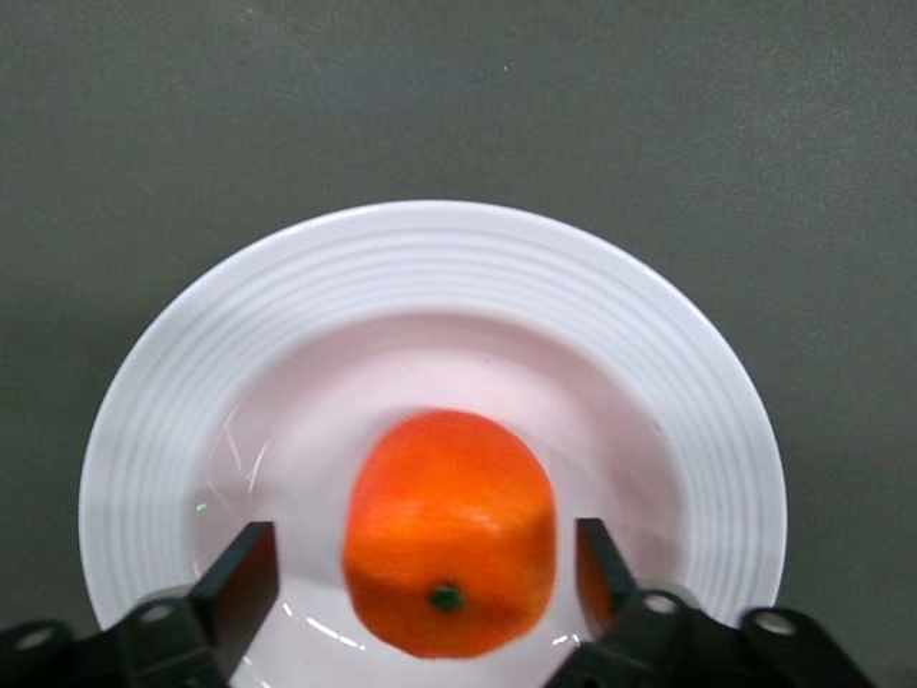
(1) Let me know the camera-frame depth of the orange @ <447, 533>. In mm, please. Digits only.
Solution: 135
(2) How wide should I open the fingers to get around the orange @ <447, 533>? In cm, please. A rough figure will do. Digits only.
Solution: 6
